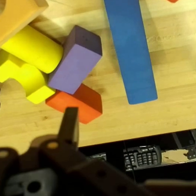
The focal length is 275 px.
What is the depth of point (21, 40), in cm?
30.1
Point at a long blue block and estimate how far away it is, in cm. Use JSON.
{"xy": [130, 41], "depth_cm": 30.8}
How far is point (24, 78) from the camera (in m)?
0.351
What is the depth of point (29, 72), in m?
0.345
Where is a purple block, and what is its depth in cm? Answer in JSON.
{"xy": [77, 59], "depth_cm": 32.0}
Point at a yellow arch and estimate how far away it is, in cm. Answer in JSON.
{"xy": [28, 79], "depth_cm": 35.2}
